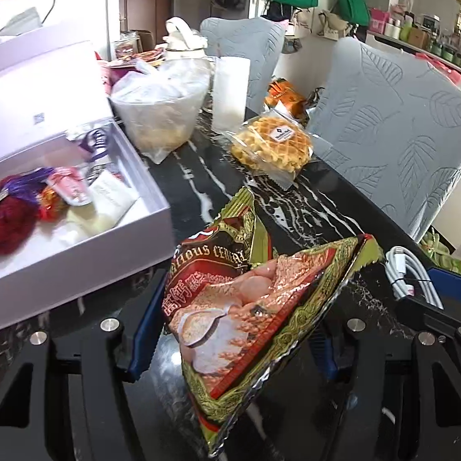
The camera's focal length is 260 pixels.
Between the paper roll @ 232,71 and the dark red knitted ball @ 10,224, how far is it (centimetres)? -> 35 centimetres
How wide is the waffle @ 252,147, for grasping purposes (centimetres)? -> 11 centimetres
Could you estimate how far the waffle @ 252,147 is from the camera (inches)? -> 12 inches
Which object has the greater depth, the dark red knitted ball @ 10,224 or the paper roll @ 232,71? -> the paper roll
